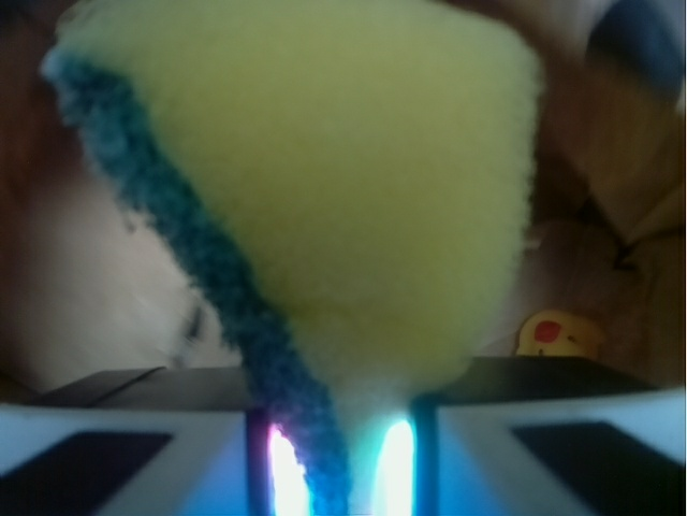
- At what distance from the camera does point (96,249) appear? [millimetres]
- Roughly 158 millimetres.
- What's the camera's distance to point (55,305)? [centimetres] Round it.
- It's roughly 16 centimetres from the lens.
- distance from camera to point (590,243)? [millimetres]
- Depth: 148 millimetres.
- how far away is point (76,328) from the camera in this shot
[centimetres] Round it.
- 16 centimetres.
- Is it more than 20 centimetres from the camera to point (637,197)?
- No
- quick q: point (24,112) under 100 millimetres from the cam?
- No
